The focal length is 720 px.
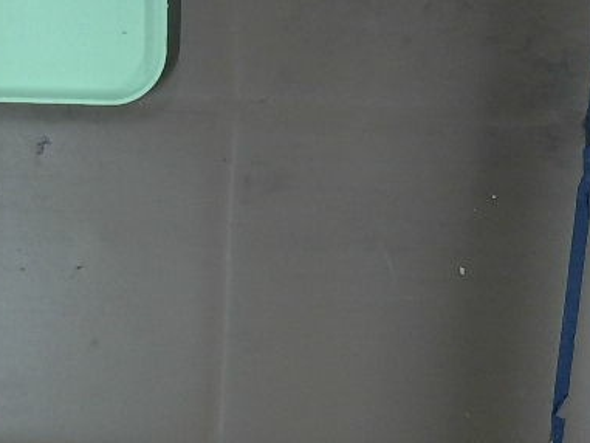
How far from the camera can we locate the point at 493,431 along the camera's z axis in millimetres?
513

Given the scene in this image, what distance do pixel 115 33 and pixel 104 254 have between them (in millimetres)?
143

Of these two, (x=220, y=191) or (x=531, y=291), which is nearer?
(x=220, y=191)

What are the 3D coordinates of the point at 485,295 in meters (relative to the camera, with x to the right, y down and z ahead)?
(0.128, 0.050, 0.496)

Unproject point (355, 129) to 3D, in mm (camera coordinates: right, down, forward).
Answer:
(39, -60, 468)

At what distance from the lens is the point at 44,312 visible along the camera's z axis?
1.526 ft

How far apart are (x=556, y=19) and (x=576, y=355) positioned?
0.23 metres

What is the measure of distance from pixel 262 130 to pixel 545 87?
186 mm

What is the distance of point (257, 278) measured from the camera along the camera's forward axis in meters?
0.48

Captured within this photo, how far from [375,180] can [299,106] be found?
2.75 inches

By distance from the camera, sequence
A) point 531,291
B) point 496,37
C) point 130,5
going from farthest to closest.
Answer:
1. point 531,291
2. point 496,37
3. point 130,5

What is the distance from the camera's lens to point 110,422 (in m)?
0.48

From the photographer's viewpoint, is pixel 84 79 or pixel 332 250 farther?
pixel 332 250

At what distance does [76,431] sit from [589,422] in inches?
14.03

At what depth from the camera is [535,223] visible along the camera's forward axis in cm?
49.2

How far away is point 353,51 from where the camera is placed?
46.0cm

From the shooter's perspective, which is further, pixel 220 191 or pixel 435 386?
pixel 435 386

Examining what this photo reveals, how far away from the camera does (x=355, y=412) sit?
1.640 feet

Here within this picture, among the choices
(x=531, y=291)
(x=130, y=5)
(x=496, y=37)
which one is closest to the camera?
(x=130, y=5)

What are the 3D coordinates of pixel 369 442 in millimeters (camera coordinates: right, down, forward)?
(51, 153, 504)

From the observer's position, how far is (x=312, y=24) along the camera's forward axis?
1.490ft

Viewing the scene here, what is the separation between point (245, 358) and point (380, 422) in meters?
0.10

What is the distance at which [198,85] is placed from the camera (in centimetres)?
45.2
